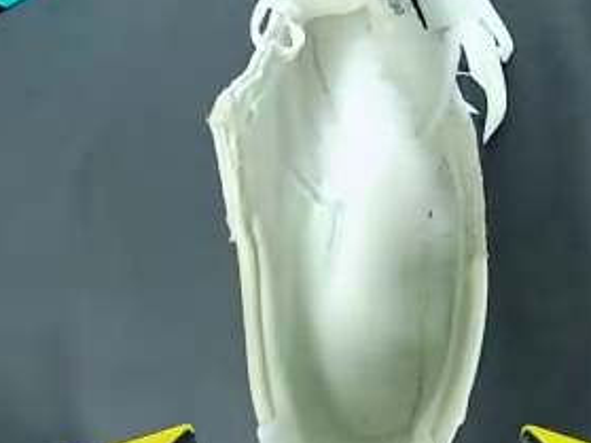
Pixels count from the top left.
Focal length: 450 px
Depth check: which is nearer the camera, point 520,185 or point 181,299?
point 520,185
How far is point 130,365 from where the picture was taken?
approx. 9.4 inches
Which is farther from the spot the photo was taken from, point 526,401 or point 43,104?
point 43,104
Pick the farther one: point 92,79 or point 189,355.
point 92,79
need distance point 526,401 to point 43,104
approx. 14.2 inches
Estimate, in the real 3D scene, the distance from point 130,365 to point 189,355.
approx. 1.7 inches
